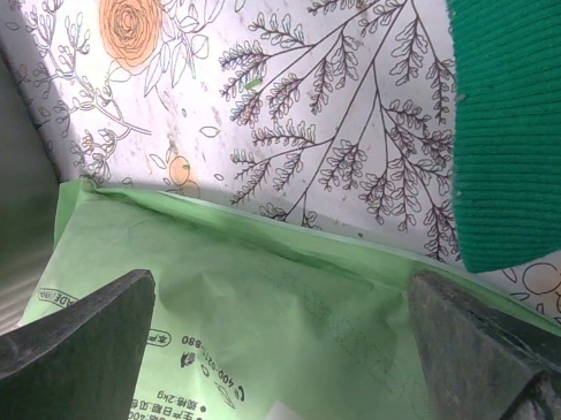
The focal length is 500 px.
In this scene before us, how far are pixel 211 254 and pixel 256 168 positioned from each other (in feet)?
0.12

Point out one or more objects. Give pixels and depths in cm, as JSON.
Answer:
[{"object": "bag", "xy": [287, 342], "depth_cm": 14.4}]

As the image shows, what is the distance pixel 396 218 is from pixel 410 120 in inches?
1.16

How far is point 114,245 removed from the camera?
7.15 inches

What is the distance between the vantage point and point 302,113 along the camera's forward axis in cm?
16.4

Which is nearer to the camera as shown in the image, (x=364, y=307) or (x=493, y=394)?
(x=493, y=394)

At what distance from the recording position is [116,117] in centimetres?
21.9

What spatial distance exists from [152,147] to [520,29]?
152mm

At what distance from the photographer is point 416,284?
5.62 inches

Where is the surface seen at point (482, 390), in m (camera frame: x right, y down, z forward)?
(0.039, 0.035, 0.095)

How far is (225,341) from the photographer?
0.491 feet

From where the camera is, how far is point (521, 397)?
7.9 centimetres

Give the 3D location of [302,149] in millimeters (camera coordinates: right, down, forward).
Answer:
(7, -20, 166)

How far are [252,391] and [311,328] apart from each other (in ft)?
0.08

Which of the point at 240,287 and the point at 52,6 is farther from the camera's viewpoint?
the point at 52,6

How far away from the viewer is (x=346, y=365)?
0.455 ft

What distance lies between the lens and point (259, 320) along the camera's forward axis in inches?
5.92

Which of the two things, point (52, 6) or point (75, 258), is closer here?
point (75, 258)
